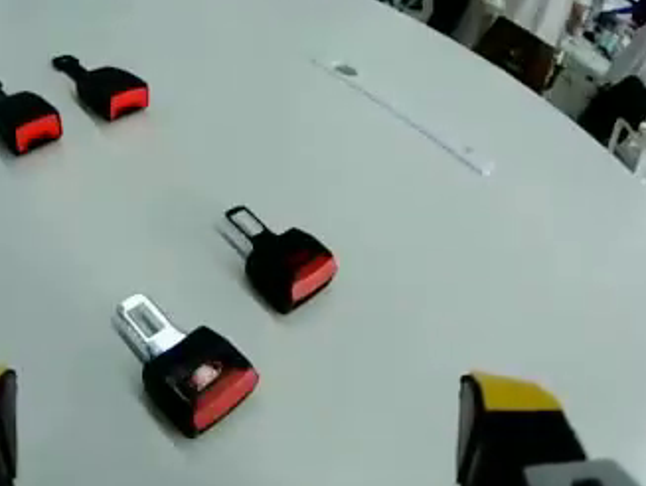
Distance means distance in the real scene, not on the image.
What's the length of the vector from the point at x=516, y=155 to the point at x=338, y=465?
21.9 inches
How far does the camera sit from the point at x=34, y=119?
10.6 inches
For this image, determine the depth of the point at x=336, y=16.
31.9 inches
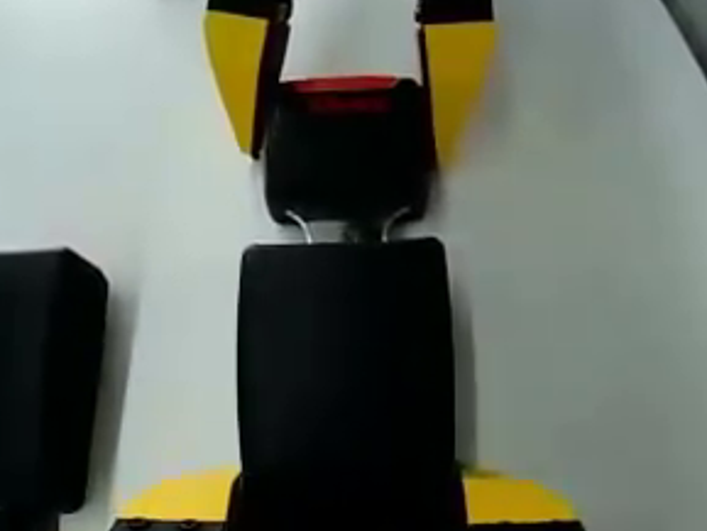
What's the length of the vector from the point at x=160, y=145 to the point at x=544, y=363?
5.7 inches
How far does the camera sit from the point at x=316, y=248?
4.7 inches
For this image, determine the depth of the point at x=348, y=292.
4.6 inches
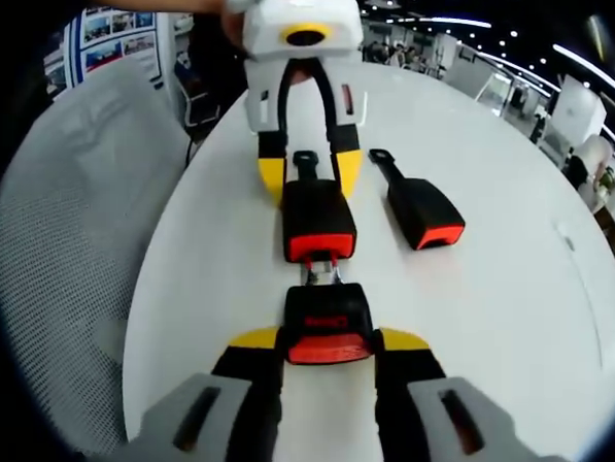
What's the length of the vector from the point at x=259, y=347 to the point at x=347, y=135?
6.2 inches
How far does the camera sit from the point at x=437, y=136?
12.9 inches
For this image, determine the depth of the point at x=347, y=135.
6.3 inches
